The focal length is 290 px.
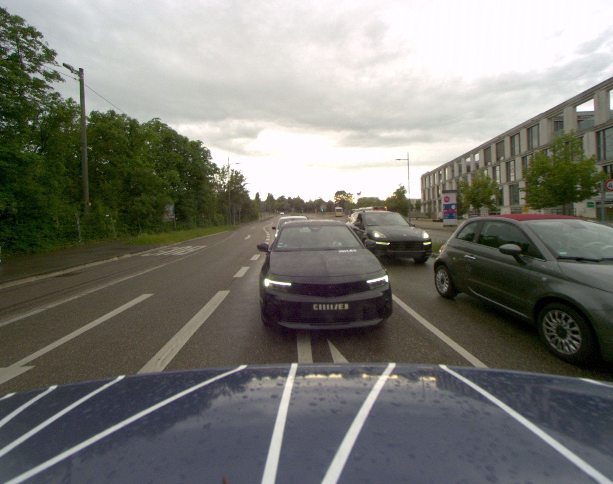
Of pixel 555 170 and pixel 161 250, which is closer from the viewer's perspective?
pixel 161 250

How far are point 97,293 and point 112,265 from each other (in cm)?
547

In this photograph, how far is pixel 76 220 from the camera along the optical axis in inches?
662

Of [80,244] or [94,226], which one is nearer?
[80,244]

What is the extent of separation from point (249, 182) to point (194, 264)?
56.5m

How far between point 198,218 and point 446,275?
37815 mm

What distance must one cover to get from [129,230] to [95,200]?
3.40m

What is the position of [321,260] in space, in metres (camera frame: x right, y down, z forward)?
(0.21, 0.26, 4.36)

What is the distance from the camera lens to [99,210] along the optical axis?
61.6 ft

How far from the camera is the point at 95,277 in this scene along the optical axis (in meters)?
9.20

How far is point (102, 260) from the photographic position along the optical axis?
11717 mm

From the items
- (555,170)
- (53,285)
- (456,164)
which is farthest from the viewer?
(456,164)

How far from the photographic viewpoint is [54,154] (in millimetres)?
16459

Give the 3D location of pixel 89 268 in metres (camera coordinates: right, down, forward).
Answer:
(-8.18, 0.96, 10.61)

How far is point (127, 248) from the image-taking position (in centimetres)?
1568

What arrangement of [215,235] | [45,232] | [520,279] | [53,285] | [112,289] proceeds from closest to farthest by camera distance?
1. [520,279]
2. [112,289]
3. [53,285]
4. [45,232]
5. [215,235]

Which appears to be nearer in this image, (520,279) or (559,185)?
(520,279)

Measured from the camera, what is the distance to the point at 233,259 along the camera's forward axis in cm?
1194

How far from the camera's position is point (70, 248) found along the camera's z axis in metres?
15.9

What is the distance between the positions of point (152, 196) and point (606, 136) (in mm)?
46471

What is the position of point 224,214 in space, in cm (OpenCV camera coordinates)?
(-1542, -532, 5316)

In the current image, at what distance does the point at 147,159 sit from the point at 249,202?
4240cm

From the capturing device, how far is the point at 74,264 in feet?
35.7
